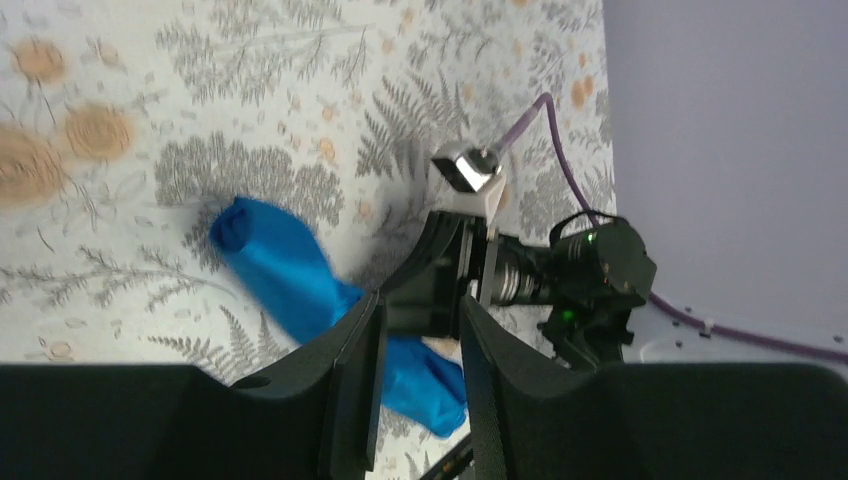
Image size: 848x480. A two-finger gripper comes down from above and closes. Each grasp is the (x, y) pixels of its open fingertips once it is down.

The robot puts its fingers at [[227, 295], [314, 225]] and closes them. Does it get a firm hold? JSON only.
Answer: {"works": true}

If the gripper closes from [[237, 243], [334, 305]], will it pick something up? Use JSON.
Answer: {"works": false, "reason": "finger_hits_object"}

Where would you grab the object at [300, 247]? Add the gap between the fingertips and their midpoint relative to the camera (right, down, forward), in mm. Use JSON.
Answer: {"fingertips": [[238, 301], [314, 228]], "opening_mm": 71, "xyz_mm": [-99, 12, 288]}

